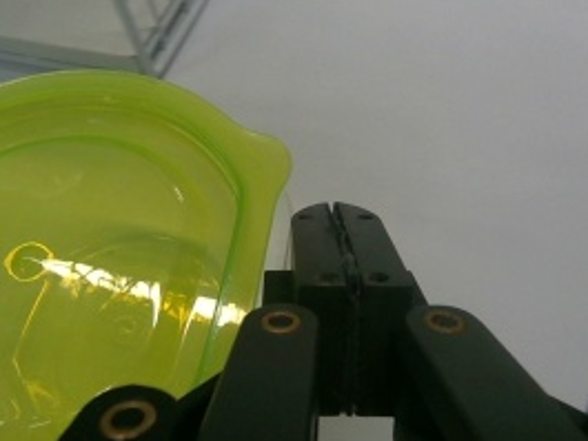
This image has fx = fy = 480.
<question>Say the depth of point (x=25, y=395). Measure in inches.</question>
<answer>5 inches.</answer>
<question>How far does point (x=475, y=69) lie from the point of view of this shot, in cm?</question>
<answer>20 centimetres.</answer>
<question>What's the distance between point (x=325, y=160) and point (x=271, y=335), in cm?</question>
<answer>12 centimetres.</answer>
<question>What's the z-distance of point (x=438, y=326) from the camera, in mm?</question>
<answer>70 millimetres.</answer>
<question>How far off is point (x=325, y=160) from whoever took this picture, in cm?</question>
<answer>18 centimetres.</answer>
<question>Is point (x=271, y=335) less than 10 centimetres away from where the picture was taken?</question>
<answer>Yes.</answer>
